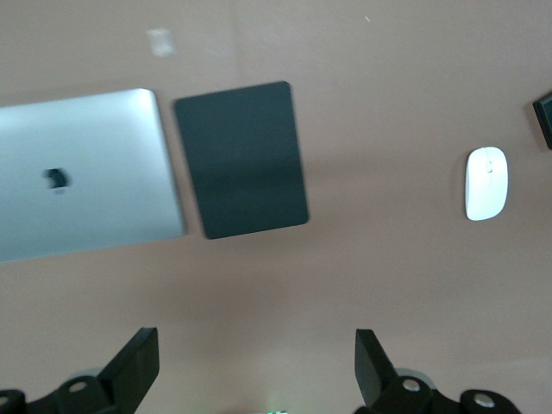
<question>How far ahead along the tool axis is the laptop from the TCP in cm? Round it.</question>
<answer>31</answer>
